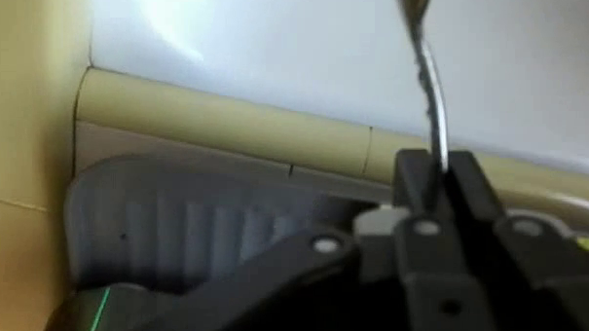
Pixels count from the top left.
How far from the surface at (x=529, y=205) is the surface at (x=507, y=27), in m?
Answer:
roughly 0.119 metres
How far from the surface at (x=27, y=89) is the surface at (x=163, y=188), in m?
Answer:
roughly 0.084 metres
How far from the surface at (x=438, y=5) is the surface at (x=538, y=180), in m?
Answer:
roughly 0.123 metres
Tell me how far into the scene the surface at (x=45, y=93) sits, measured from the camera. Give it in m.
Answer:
roughly 0.333 metres
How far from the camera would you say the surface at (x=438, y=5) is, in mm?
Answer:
roughly 415 millimetres
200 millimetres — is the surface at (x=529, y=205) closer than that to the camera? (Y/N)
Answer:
N
